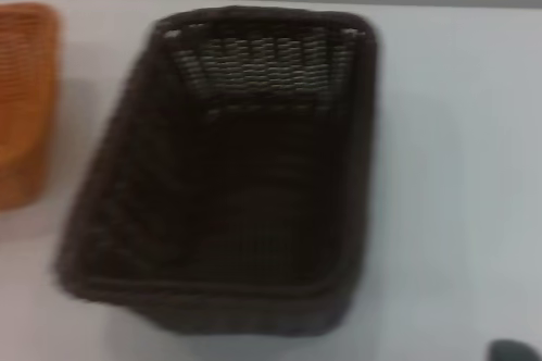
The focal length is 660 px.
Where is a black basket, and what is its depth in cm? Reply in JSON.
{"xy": [228, 171], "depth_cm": 57.6}
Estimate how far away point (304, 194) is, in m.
0.562
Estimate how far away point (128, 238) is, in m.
0.466
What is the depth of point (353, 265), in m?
0.417
